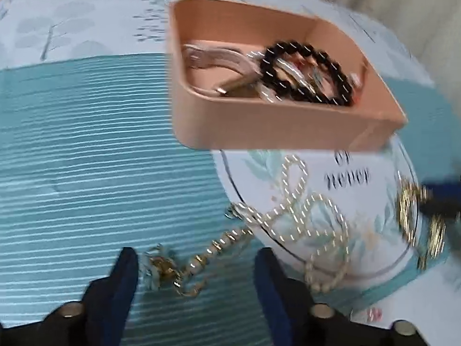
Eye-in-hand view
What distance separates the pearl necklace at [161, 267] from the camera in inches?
Roughly 5.3 in.
